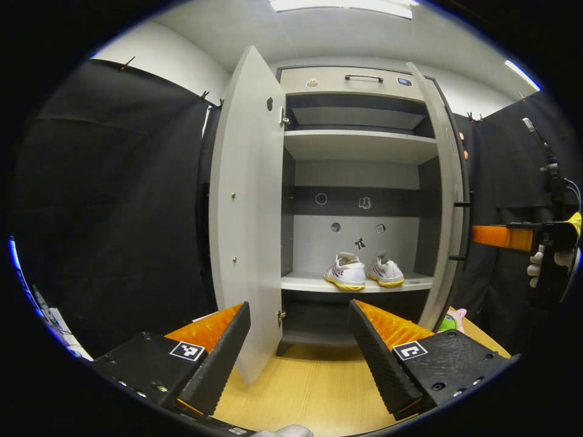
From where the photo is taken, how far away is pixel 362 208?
2.333 feet

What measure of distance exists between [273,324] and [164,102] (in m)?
1.269

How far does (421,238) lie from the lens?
24.66 inches

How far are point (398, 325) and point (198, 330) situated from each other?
0.417 feet

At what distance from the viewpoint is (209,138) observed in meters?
1.086

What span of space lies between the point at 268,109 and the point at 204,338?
431mm

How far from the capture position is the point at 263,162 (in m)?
0.351

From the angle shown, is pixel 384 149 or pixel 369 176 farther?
pixel 369 176

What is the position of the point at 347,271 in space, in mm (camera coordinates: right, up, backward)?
(131, -144, -432)

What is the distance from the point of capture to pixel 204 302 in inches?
40.64

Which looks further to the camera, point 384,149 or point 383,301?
point 383,301

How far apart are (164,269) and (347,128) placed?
114.2cm

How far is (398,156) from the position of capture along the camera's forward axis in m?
0.583

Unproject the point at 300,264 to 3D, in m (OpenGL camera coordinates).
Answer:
(0.036, -0.209, -0.760)

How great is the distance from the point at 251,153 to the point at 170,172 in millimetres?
836

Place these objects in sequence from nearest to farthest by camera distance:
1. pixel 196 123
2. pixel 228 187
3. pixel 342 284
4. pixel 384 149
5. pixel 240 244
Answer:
pixel 228 187
pixel 240 244
pixel 342 284
pixel 384 149
pixel 196 123

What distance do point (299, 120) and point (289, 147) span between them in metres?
0.217

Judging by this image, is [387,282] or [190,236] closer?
[387,282]

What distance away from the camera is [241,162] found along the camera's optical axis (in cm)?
26.7

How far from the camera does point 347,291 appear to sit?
44.1cm

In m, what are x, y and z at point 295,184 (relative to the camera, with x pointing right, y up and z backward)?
(0.015, 0.153, -0.751)

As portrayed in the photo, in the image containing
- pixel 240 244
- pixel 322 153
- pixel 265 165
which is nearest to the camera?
pixel 240 244

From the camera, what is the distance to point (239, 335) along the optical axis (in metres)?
0.113
